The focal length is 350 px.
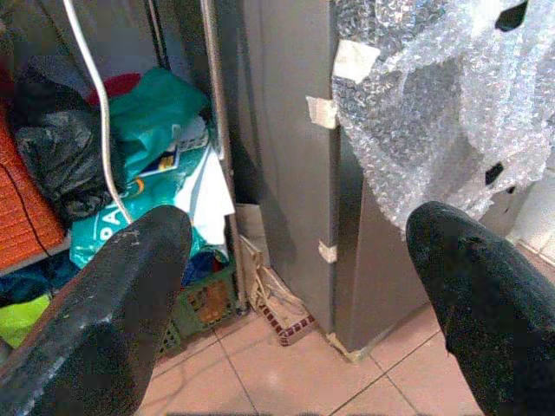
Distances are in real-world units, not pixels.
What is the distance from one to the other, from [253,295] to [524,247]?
81.0 cm

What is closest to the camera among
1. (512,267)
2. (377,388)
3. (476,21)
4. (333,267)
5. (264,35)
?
(512,267)

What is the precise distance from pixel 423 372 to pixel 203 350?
22.41 inches

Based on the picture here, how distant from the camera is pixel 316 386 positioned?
0.86 metres

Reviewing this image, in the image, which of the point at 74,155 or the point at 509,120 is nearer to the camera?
the point at 509,120

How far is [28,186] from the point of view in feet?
1.55

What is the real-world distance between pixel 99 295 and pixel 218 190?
0.57 meters

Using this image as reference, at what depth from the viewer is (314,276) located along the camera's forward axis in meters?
0.75

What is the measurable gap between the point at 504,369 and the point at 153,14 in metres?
0.81

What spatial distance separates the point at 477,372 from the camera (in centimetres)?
6.9

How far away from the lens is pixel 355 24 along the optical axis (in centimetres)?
31.5

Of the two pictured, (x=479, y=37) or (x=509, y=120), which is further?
(x=509, y=120)

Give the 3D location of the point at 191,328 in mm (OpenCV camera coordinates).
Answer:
(-221, 291, 854)

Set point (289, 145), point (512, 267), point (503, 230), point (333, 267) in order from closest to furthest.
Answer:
point (512, 267), point (289, 145), point (333, 267), point (503, 230)

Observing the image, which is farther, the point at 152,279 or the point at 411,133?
the point at 411,133

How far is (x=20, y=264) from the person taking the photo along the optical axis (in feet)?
1.73

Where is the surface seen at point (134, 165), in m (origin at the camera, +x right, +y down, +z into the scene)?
(-0.253, -0.075, 0.604)

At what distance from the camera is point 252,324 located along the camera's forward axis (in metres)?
0.99

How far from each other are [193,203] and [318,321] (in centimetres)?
45.4

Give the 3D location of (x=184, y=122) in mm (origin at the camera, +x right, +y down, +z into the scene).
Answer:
(-185, -162, 664)

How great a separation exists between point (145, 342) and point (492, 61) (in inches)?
14.15

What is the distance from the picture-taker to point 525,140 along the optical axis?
0.37 metres

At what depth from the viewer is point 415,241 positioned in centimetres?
9.6
